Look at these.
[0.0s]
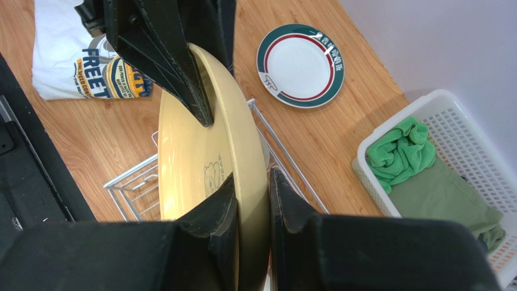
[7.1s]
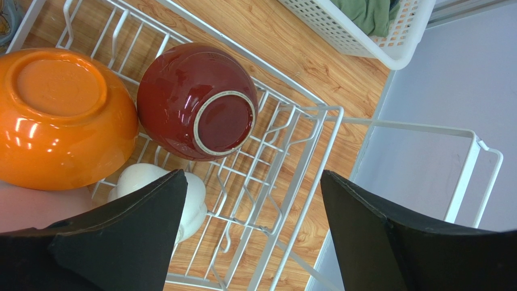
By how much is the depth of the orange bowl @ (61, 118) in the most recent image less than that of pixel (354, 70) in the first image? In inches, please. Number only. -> 17.6
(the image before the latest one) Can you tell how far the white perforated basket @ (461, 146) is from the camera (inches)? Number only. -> 21.4
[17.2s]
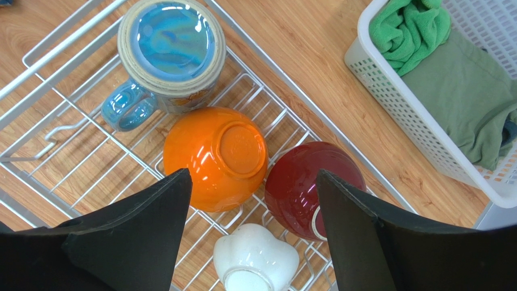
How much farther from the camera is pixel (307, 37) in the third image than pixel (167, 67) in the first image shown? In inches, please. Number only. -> 9.5
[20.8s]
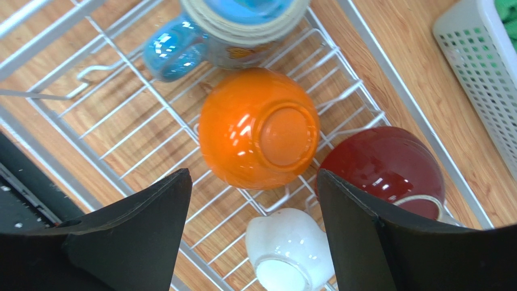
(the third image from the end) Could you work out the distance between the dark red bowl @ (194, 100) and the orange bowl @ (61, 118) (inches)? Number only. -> 3.5
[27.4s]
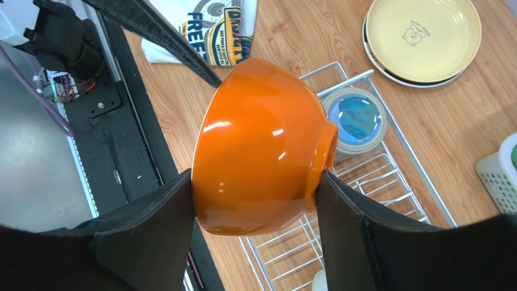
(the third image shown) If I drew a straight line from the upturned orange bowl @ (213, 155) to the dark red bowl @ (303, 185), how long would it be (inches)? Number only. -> 3.8
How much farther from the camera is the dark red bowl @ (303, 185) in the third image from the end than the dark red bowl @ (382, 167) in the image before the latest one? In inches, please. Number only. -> 1.9
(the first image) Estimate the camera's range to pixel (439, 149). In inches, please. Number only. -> 22.9
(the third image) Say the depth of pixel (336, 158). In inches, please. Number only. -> 10.9
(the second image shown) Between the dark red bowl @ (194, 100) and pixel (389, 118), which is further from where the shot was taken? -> pixel (389, 118)
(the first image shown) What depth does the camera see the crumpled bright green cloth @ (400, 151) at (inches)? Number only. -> 19.9
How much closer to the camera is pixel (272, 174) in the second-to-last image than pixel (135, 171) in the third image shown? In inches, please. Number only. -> 5.2
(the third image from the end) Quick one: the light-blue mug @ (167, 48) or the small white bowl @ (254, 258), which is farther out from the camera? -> small white bowl
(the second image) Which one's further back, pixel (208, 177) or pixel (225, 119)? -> pixel (208, 177)
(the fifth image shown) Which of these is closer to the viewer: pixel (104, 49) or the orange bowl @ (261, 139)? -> orange bowl @ (261, 139)
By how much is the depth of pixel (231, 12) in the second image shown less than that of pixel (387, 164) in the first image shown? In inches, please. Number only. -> 6.2
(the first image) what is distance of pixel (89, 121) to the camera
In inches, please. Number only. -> 19.5
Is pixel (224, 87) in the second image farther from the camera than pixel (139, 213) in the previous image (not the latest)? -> Yes.
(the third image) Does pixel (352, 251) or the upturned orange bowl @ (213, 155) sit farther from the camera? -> upturned orange bowl @ (213, 155)
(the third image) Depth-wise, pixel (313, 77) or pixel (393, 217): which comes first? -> pixel (393, 217)
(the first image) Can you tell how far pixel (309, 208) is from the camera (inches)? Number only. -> 3.5
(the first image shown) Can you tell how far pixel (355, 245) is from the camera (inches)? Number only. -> 1.2
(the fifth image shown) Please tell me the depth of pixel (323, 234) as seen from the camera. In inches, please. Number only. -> 4.7
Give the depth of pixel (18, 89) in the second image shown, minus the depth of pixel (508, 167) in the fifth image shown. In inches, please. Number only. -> -7.3
